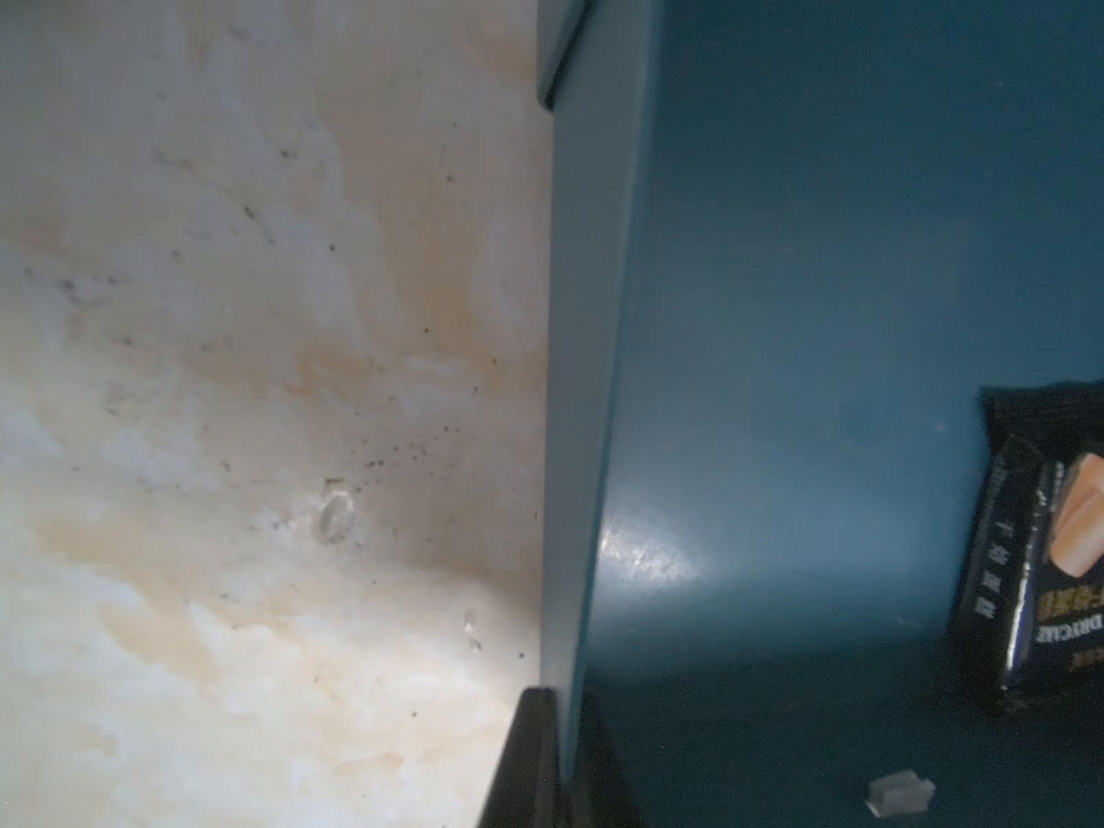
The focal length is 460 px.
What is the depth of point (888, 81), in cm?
9.8
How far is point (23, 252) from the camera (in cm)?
8.4
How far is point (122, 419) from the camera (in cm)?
9.4
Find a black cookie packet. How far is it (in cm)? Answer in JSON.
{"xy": [1065, 493], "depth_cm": 11.7}
